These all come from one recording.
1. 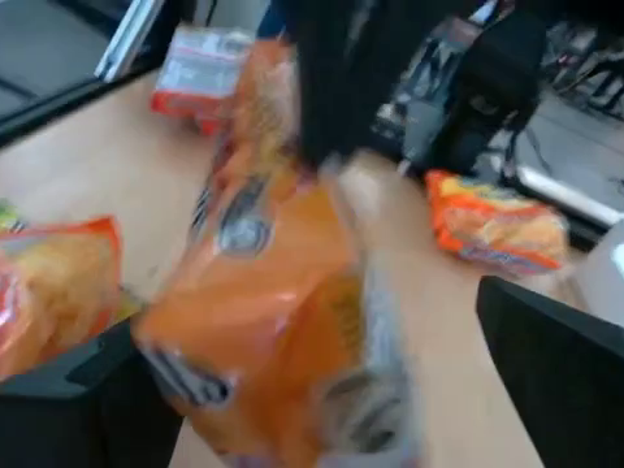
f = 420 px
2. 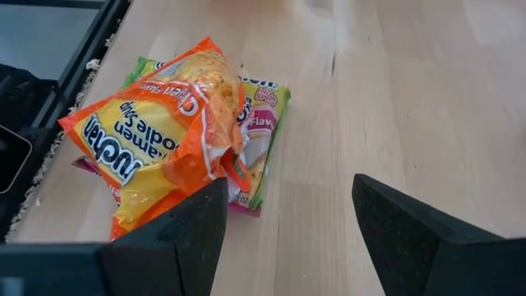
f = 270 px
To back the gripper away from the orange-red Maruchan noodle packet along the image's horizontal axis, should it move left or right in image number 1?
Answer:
left
